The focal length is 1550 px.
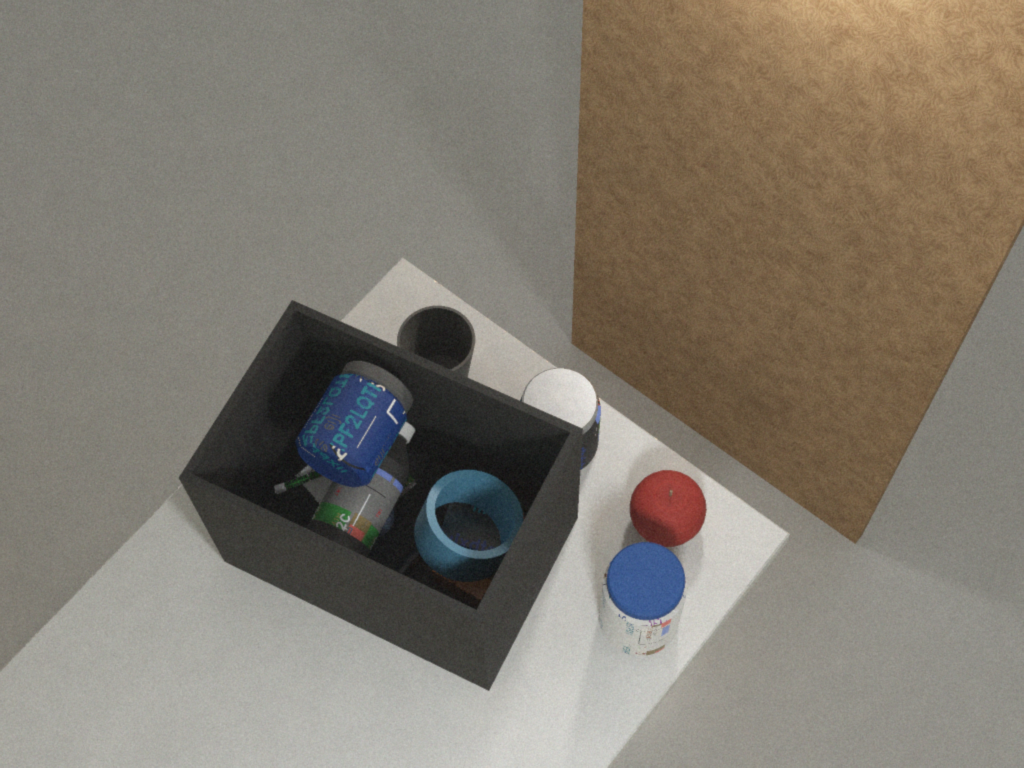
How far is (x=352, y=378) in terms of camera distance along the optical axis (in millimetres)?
1411

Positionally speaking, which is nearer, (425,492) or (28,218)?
(425,492)

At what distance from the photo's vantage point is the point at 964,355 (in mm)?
2460

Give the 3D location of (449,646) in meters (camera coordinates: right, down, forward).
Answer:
(-0.057, 0.241, 1.430)

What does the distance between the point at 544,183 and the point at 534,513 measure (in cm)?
134.4

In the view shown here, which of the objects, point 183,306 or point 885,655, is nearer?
point 885,655

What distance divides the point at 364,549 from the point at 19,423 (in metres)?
1.18

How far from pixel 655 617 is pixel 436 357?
1.329 ft

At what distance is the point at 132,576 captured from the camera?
5.135 ft

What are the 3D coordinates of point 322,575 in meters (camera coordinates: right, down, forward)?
(-0.174, 0.176, 1.428)

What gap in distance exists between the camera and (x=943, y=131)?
149.3cm

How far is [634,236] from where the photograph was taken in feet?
6.79

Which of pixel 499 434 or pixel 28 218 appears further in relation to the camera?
pixel 28 218

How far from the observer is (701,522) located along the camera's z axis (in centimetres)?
153.1

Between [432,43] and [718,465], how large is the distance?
3.065ft

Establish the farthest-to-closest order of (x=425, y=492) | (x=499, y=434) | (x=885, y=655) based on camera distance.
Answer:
(x=885, y=655) → (x=425, y=492) → (x=499, y=434)

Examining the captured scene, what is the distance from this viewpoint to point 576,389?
1.54 metres

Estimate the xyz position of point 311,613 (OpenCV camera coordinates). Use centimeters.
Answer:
(-19.9, 22.8, 154.5)

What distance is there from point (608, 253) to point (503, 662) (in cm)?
79.9

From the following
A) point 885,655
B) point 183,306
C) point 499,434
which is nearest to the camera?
point 499,434

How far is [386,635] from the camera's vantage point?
1511 mm

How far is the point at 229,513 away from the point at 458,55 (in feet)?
4.99

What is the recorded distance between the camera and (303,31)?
108.98 inches
